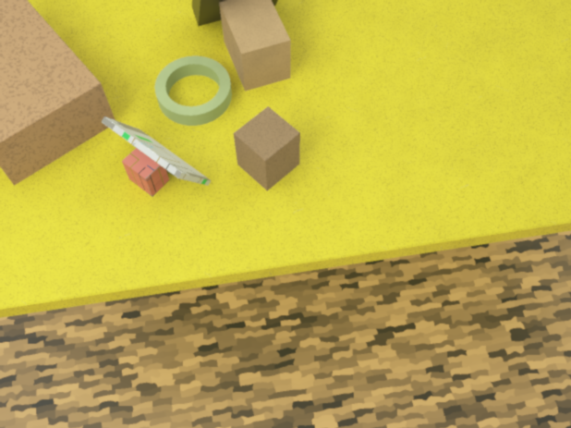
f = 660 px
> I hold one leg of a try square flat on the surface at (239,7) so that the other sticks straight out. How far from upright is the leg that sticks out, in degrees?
0 deg.
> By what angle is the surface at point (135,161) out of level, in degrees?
0 deg.
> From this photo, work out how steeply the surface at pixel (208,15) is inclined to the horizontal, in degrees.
61 deg.
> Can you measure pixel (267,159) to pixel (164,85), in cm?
22.1 cm.
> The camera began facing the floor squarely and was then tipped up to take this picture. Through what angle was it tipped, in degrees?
28 deg.
